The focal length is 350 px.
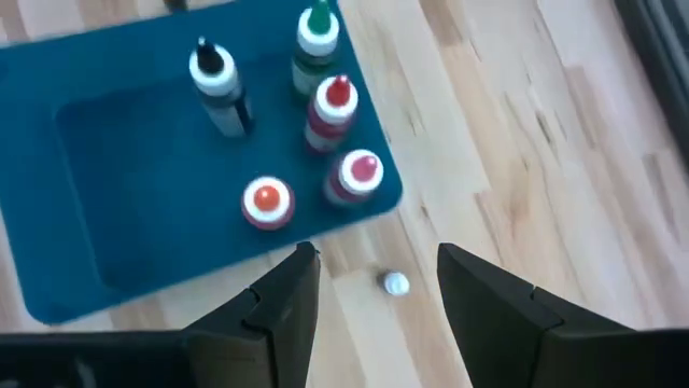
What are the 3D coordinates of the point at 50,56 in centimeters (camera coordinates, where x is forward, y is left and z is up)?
(24.2, 20.7, 9.8)

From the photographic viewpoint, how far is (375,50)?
339 mm

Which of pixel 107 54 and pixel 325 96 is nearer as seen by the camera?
pixel 325 96

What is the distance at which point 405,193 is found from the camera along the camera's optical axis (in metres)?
0.325

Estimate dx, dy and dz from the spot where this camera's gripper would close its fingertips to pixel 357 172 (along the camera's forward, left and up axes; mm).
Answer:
(107, 3, 33)

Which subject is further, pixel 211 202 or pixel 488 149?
pixel 488 149

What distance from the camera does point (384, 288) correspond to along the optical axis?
12.23 inches

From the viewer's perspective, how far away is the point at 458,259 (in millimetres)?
92

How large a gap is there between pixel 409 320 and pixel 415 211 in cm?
9.7

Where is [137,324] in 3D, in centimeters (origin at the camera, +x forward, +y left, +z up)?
(27.7, 16.6, -10.2)

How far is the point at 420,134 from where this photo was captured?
0.335 m

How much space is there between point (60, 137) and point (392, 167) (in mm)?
268

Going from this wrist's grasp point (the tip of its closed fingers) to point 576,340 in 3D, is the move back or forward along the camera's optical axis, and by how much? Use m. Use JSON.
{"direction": "back", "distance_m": 0.058}

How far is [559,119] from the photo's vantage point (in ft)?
1.184

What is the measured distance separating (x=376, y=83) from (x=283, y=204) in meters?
0.183

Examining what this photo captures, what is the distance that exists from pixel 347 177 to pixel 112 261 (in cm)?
20.8

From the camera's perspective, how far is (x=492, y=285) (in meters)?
0.076

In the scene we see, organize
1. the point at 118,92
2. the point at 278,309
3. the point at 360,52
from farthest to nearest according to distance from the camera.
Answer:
1. the point at 360,52
2. the point at 118,92
3. the point at 278,309

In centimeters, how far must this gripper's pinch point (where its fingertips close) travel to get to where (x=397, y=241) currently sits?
21.3

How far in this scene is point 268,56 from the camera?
0.320 meters

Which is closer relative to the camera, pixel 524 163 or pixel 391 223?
pixel 391 223

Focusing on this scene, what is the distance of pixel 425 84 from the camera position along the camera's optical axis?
342 mm

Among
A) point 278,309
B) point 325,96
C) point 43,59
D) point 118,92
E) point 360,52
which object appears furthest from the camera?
point 360,52

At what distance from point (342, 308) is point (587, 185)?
27.7cm

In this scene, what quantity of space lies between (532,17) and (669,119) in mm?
188

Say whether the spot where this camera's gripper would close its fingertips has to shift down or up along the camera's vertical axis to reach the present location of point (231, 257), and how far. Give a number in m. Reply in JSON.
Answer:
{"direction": "down", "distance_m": 0.032}

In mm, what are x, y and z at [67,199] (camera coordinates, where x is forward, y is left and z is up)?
(270, 217, -2)
